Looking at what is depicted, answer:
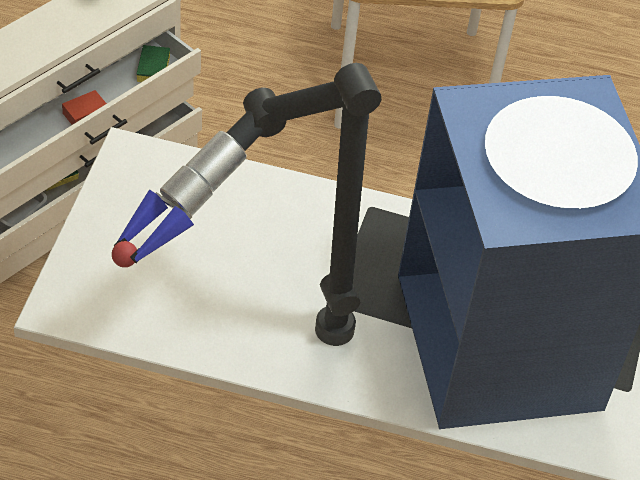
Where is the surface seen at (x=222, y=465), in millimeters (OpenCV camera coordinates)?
(-210, 486, 3248)

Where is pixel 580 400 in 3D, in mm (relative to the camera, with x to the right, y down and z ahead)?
(436, 269, 2527)

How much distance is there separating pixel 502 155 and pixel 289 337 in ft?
1.857

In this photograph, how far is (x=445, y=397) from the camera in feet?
8.054

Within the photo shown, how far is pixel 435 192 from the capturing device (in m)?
2.534

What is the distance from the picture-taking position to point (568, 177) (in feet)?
7.389

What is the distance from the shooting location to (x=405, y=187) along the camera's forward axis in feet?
12.502

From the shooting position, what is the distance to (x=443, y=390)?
2561mm

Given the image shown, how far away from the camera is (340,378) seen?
8.426 ft

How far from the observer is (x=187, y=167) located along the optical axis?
228.5 centimetres

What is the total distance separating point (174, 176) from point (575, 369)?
0.724 meters

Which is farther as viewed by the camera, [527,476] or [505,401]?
[527,476]

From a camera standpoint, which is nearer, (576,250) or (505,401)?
(576,250)

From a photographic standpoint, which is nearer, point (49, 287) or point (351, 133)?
point (351, 133)

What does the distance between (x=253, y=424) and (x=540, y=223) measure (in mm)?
1294

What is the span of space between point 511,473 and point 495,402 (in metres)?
0.854

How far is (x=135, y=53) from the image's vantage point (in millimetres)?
3609
